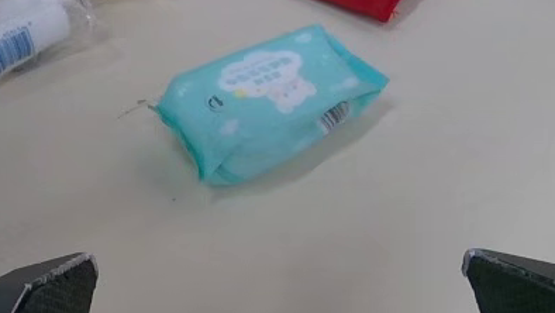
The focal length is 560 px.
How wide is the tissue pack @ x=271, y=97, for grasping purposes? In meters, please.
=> Just about 0.048 meters.
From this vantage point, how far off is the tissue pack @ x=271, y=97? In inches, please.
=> Its depth is about 8.3 inches.
